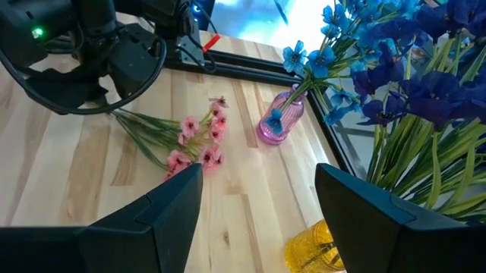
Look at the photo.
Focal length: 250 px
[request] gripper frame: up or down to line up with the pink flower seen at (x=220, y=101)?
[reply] Down.
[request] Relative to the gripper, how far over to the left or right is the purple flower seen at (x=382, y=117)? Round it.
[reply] Right by 10 cm.
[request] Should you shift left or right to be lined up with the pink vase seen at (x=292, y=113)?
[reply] Right.
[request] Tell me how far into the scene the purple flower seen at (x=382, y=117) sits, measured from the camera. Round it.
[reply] 19 cm.
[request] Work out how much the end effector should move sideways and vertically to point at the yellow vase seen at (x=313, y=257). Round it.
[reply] Right by 8 cm; down by 21 cm.
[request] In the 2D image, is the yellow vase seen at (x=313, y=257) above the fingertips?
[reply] No.
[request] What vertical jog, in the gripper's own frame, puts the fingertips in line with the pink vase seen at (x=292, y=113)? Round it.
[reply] Down by 7 cm.
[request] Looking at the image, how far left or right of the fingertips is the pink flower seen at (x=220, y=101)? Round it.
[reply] Left by 5 cm.
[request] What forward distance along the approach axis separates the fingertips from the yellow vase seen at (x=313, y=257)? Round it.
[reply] 15 cm.
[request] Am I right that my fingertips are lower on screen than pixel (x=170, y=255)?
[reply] No.
